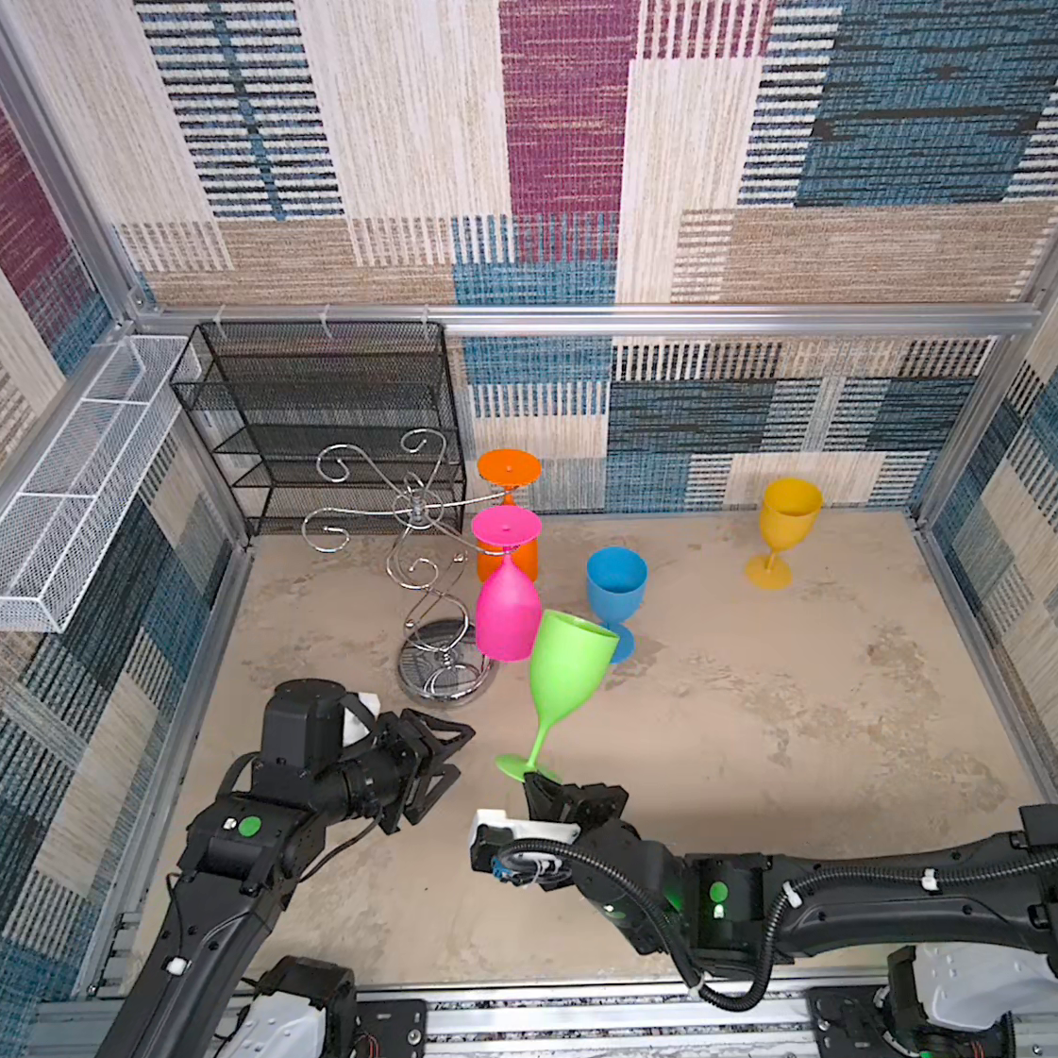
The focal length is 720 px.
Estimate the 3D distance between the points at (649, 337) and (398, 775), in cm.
70.9
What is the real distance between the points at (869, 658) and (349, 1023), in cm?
82.3
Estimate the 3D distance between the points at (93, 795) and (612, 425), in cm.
87.4
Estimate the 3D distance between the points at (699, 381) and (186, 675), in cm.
90.1
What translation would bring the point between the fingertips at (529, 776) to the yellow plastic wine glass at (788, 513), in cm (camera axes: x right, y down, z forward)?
35.8, -29.7, 29.7
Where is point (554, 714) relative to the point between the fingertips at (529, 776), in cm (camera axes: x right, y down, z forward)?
2.5, -6.0, 1.2
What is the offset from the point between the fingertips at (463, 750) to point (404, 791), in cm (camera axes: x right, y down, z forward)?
-4.2, 1.6, -9.4
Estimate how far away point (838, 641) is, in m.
1.096
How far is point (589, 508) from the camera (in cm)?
127.9
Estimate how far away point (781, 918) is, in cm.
51.4
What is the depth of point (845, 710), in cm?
100.7
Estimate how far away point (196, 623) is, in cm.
113.3
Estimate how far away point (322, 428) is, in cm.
112.7
